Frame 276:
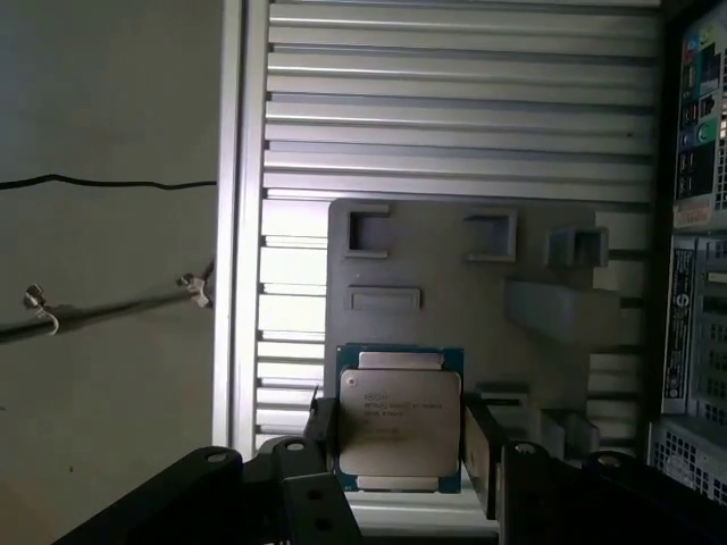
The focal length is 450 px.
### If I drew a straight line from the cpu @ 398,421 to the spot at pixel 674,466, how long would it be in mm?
303

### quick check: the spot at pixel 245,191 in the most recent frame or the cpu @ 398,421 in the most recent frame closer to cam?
cpu @ 398,421 in the most recent frame

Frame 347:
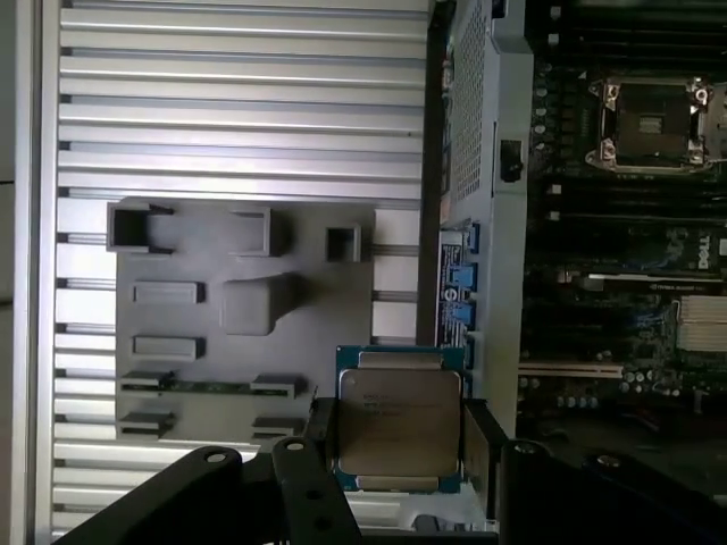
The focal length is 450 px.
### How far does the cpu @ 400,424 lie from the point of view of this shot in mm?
157

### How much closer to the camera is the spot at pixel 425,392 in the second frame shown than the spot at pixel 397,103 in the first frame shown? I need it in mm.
211

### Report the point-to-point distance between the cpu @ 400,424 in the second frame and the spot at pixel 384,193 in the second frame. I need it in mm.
256

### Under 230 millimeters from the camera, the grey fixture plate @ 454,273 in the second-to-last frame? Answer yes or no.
No.

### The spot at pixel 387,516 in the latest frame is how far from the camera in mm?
387

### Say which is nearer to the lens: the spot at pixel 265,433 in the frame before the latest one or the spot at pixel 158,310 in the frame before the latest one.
spot at pixel 265,433 in the frame before the latest one

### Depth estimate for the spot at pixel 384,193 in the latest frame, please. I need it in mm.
382

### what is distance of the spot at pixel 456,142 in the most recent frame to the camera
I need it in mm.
309

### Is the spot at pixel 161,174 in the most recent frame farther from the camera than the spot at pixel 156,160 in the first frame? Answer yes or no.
No.

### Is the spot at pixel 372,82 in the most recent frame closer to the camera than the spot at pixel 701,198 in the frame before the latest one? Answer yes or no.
No.

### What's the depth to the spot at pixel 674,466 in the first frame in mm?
339

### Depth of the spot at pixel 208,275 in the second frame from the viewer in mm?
380

